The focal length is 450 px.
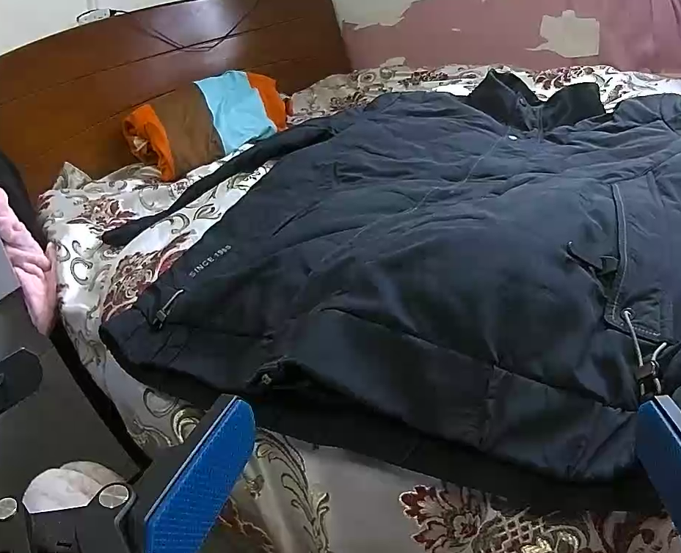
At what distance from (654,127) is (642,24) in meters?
1.020

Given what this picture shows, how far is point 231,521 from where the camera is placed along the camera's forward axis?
0.328 meters

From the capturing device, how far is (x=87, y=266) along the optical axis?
682 mm

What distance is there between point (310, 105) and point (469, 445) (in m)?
1.545

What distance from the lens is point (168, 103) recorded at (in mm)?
1170

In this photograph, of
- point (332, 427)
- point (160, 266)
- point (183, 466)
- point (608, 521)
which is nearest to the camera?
point (183, 466)

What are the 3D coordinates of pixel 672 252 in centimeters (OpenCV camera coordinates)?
(19.4, -1.4, 21.5)

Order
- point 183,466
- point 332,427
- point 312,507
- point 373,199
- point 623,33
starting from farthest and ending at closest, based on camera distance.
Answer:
1. point 623,33
2. point 373,199
3. point 312,507
4. point 332,427
5. point 183,466

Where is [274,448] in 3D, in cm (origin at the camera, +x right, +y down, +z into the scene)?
(-4.9, 11.6, 29.3)

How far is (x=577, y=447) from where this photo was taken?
14.9 centimetres

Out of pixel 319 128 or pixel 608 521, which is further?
pixel 319 128

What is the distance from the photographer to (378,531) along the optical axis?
0.236m

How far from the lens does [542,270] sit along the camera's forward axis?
200mm

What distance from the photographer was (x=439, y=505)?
215 mm

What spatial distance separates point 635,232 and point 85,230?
847 mm

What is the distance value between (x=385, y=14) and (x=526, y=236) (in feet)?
5.884

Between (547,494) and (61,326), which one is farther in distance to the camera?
(61,326)

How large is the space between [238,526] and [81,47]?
1.320 metres

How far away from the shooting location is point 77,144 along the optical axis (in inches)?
43.16

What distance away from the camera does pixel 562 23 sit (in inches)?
48.54

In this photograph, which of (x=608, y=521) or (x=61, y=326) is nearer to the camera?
(x=608, y=521)

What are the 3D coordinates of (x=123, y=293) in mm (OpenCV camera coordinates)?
(-238, 19, 451)

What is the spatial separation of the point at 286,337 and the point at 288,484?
0.108m
